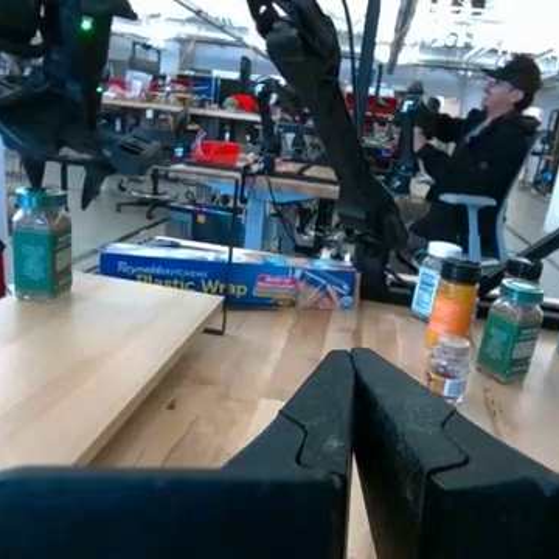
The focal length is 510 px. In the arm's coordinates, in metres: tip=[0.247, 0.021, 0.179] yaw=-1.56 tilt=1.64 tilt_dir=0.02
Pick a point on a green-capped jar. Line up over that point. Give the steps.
Green-capped jar: at (41, 219)
Going straight down, the gripper lands: below the picture
Offset right in the picture ≈ -0.247 m
Offset up in the picture ≈ 0.361 m
Picture right, in the arm's axes = (cos(yaw), sin(yaw)) = (cos(-1.56), sin(-1.56)) = (0.011, -1.000)
Picture up, in the arm's axes = (-sin(yaw), cos(yaw)) = (1.000, 0.011)
Move = offset right * picture right + offset up * picture up = -0.247 * (0.011, -1.000) + 0.361 * (1.000, 0.011) = (0.358, 0.251) m
Goal = tip + move = (0.247, 0.021) + (0.358, 0.251) = (0.605, 0.272) m
Length of the move = sqrt(0.358^2 + 0.251^2) = 0.437 m
Already lined up (within 0.02 m)? 0.437 >= 0.02, so no
